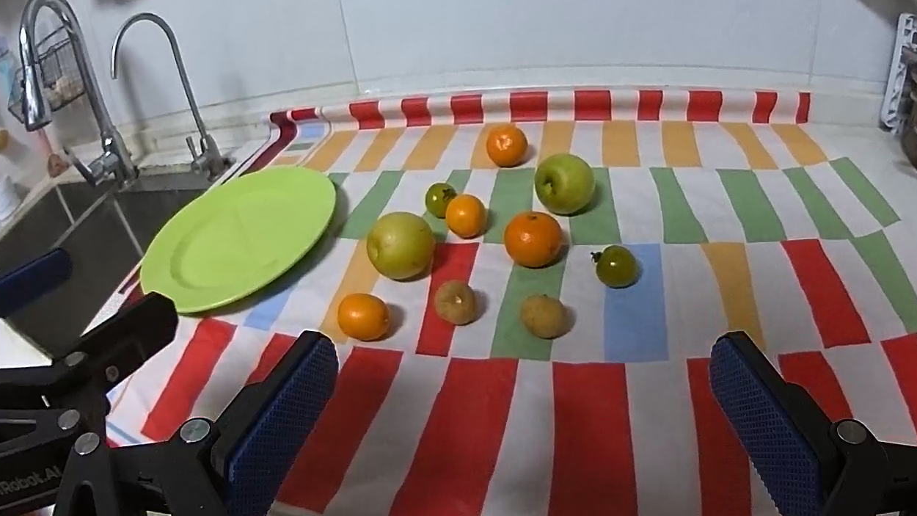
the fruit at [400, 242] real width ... 0.050 meters.
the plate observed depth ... 0.393 meters.
